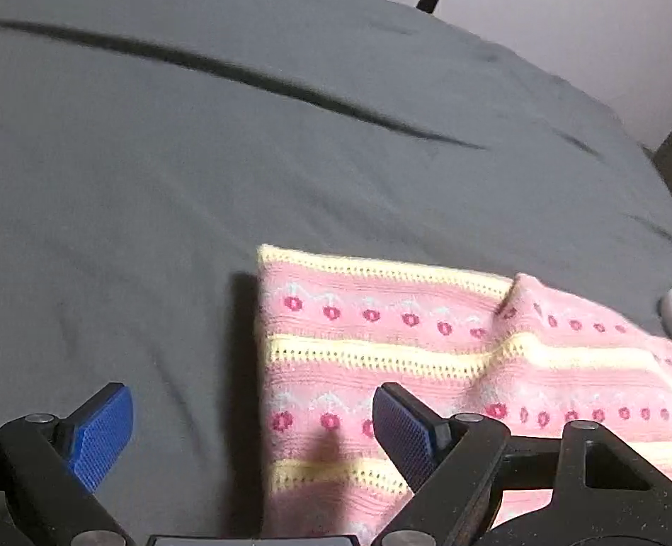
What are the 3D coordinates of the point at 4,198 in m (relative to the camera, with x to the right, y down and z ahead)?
(-0.166, -0.038, 0.232)

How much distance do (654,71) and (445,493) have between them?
2694mm

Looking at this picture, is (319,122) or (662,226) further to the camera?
(662,226)

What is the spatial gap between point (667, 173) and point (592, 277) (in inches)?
102.99

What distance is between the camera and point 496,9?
1788 mm

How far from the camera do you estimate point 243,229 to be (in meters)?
0.29

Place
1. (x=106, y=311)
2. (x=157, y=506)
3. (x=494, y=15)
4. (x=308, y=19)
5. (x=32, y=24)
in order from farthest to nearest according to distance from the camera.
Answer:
(x=494, y=15) > (x=308, y=19) > (x=32, y=24) > (x=106, y=311) > (x=157, y=506)

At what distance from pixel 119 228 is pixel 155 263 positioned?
2.8cm

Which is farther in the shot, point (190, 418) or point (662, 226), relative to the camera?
point (662, 226)

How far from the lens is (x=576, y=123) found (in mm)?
619

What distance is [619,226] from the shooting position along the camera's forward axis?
48.7 cm

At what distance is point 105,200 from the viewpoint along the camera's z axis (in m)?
0.26

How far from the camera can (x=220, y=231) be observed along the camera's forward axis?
27.9 centimetres

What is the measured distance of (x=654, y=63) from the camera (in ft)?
6.69

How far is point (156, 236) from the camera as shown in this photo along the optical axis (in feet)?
0.85

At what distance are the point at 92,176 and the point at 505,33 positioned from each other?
200.2 cm

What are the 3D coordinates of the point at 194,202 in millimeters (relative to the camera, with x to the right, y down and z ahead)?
(-77, -39, 284)

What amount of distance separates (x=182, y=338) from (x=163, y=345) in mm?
10

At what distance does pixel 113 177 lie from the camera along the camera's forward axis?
0.27 metres

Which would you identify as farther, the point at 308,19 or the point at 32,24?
the point at 308,19

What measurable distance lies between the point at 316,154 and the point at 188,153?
90 mm

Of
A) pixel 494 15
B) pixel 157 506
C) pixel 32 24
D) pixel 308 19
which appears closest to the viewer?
pixel 157 506

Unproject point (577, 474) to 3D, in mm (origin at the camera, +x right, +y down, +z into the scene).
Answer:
(42, 34, 79)
